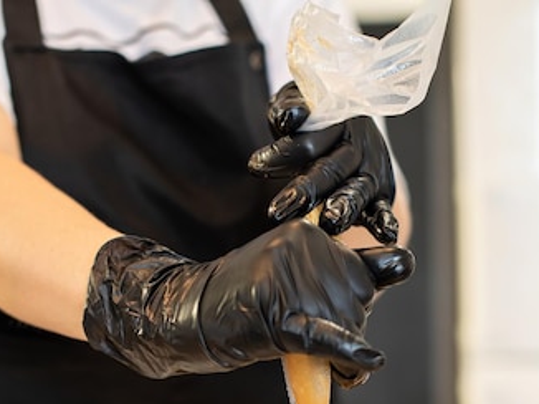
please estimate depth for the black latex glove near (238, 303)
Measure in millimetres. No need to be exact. 955
